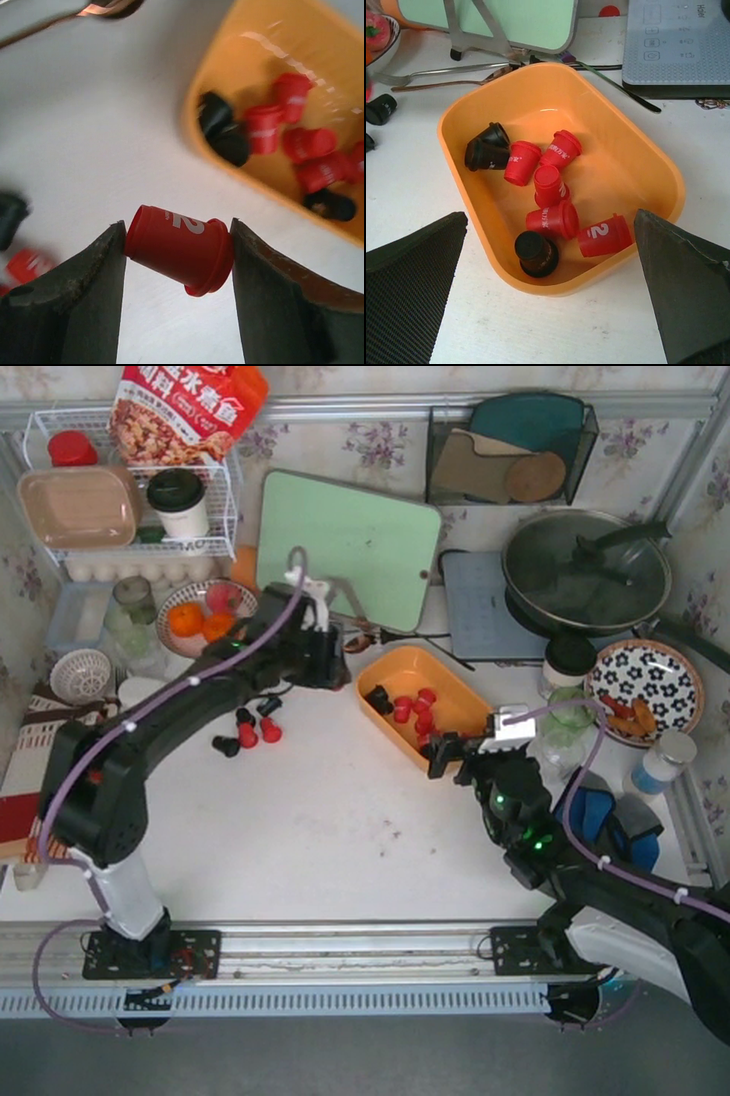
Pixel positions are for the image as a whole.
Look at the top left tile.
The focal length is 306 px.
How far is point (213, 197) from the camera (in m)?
0.302
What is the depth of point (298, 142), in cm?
29.7
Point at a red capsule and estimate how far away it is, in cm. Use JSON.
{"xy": [178, 244], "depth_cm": 12.6}
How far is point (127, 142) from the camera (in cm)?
28.0
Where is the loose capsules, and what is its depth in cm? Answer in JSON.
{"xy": [1, 219], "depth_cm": 23.1}
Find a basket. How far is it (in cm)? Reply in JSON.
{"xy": [346, 72], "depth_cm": 30.2}
